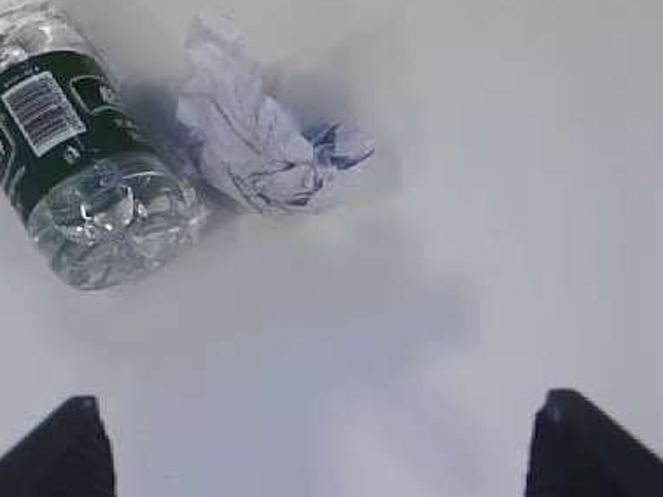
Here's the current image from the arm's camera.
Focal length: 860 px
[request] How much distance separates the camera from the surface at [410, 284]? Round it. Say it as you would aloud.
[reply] thirty-six centimetres
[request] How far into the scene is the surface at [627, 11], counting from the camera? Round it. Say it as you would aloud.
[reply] thirty-eight centimetres
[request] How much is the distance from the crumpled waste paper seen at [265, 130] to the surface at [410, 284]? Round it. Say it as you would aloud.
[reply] nine centimetres
